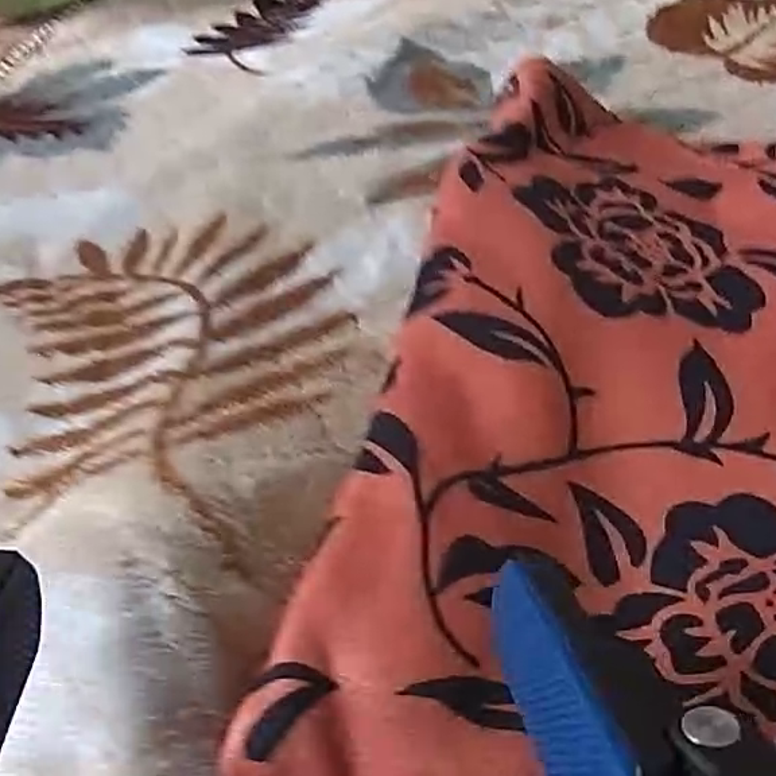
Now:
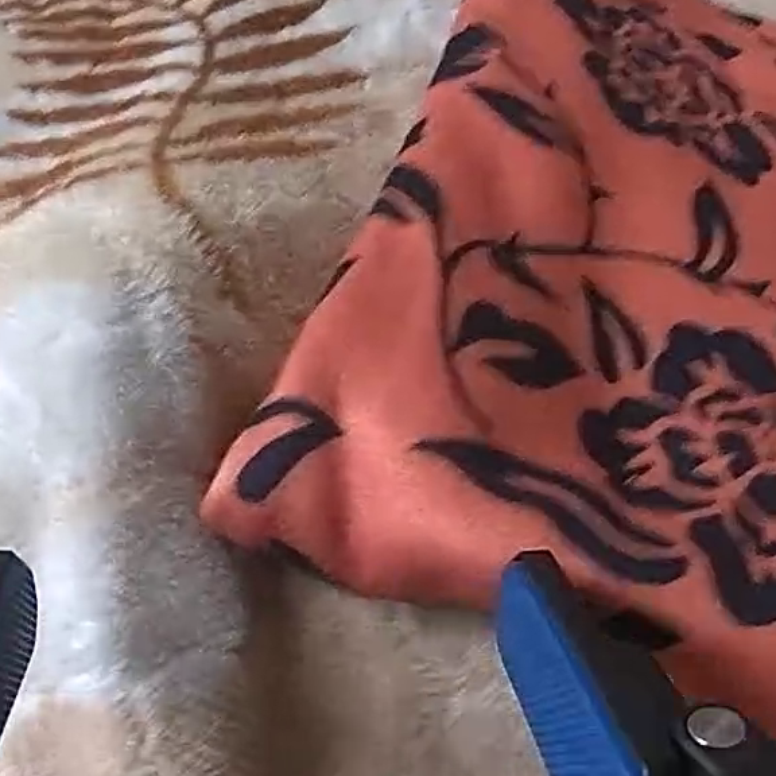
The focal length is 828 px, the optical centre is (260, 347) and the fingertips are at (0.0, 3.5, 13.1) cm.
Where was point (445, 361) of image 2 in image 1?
[429, 605]
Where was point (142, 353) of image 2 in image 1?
[153, 634]
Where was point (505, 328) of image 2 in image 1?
[488, 558]
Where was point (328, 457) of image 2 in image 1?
[326, 711]
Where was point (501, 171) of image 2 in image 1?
[475, 398]
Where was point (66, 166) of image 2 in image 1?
[82, 458]
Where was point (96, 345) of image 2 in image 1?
[111, 630]
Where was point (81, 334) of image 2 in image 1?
[97, 622]
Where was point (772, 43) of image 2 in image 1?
[752, 166]
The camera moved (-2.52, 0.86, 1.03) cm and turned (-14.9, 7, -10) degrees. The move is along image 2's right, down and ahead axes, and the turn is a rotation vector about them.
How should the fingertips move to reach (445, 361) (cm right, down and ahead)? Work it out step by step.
Same point in image 1: (429, 605)
Lens distortion: small
With the camera's turn undone = (429, 605) rotated by (14.9, -7, 10) degrees = (294, 396)
Disparity in x = 294 - 445 = -151 px
Pixels from centre = 294 - 260 = 34 px
Depth = (focal length · move right - pixels from centre · move ahead) / disparity = (828 · (-2.52) - 34 · 1.03) / (-151) = (-2086.56 - 35.02) / (-151) = -2121.58 / (-151) = 14.1 cm
Right of the camera = (x - centre x) · depth / focal length = (445 - 260) · 14.1 / 828 = 3.2 cm
Down from the camera = (y - centre y) · depth / focal length = (361 - 347) · 14.1 / 828 = 0.2 cm
Offset = (right, down, depth) - fingertips = (3.2, 0.2, 14.1) - (0.0, 3.5, 13.1) = (3.2, -3.3, 1.0) cm
Would the fingertips close on that exact spot? no
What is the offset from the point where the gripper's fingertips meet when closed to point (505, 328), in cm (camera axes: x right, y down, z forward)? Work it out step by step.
Same point in image 1: (488, 558)
Lens distortion: small
With the camera's turn undone = (488, 558) rotated by (14.9, -7, 10) degrees = (357, 362)
Disparity in x = 357 - 505 = -148 px
Pixels from centre = 357 - 260 = 97 px
Depth = (focal length · move right - pixels from centre · move ahead) / disparity = (828 · (-2.52) - 97 · 1.03) / (-148) = (-2086.56 - 99.91) / (-148) = -2186.47 / (-148) = 14.8 cm
Right of the camera = (x - centre x) · depth / focal length = (505 - 260) · 14.8 / 828 = 4.4 cm
Down from the camera = (y - centre y) · depth / focal length = (328 - 347) · 14.8 / 828 = -0.3 cm
Offset = (right, down, depth) - fingertips = (4.4, -0.3, 14.8) - (0.0, 3.5, 13.1) = (4.4, -3.8, 1.7) cm
Would the fingertips close on that exact spot? no
